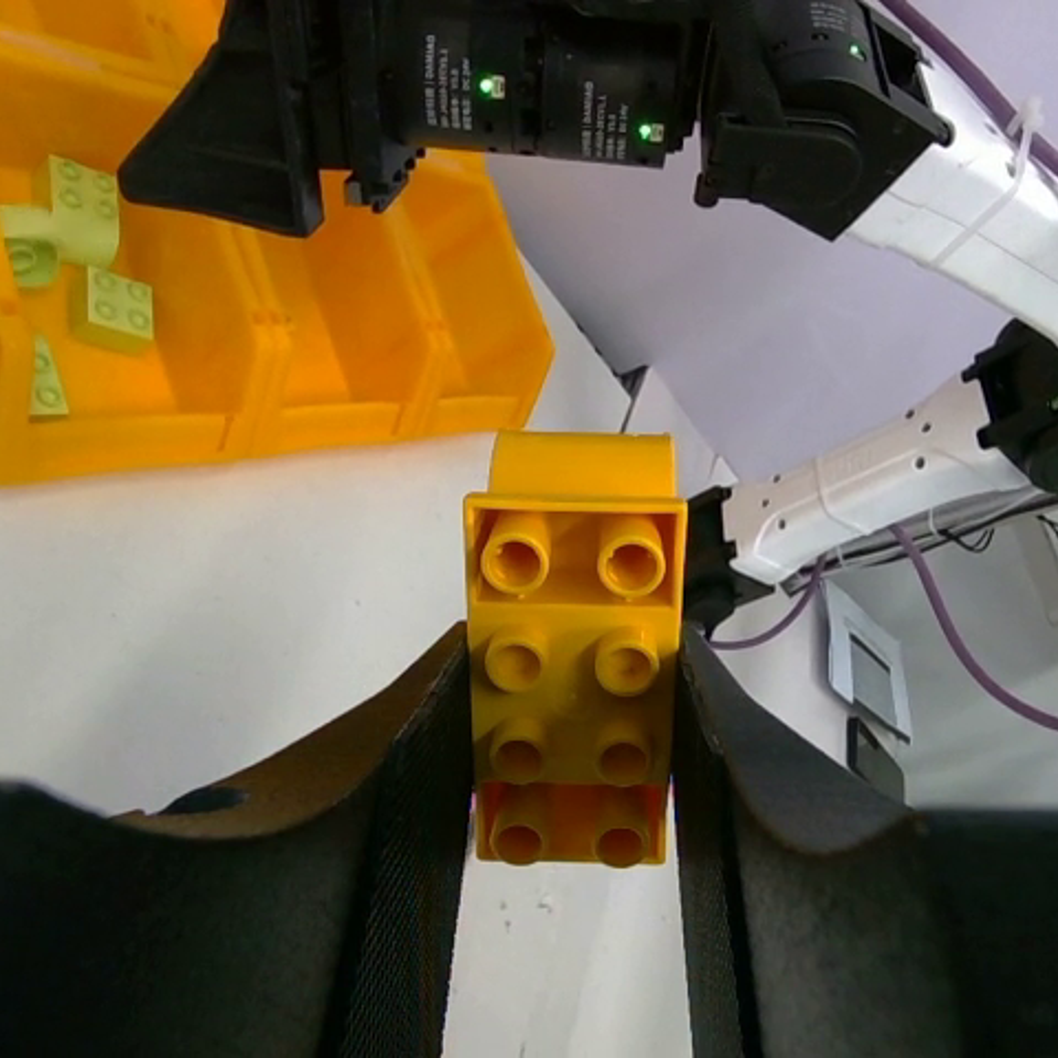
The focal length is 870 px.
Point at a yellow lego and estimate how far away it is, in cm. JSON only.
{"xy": [576, 534], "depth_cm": 12.7}
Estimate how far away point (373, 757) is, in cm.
8.8
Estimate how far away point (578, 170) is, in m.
0.76
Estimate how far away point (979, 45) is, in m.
0.63
